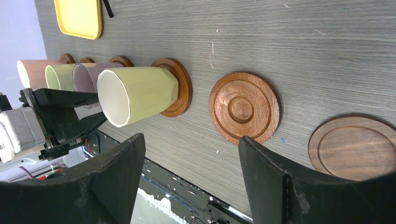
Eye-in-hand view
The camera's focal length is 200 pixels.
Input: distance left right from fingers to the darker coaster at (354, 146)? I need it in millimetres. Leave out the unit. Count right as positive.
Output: 178
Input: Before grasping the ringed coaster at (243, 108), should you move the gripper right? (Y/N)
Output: Y.
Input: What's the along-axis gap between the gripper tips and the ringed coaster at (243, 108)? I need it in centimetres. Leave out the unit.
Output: 11.0
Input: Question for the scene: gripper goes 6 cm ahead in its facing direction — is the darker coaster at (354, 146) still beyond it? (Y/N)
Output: N.
